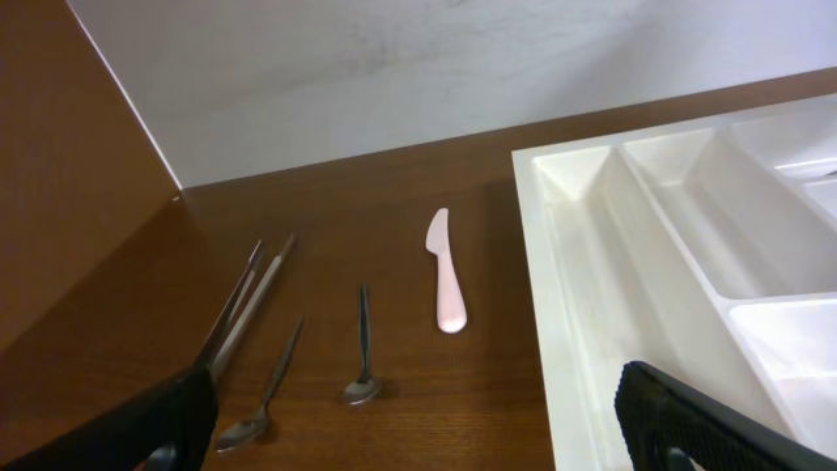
If the photo is rotated 90 degrees clockwise, which ends up farther right: the pale plastic knife @ (451, 315) or the spoon @ (245, 431)?
The pale plastic knife

With pixel rows counted downward from the top edge, which has the smaller row number, the pale plastic knife @ (451, 315) or the spoon @ (245, 431)?
The pale plastic knife

In a 1x2 grid whose cells are indexed by increasing x, which cell contains the spoon @ (245, 431), column 0 or column 1?
Column 0

False or true: from the camera, it is false that the pale plastic knife @ (451, 315) is left of the spoon @ (245, 431)?
True

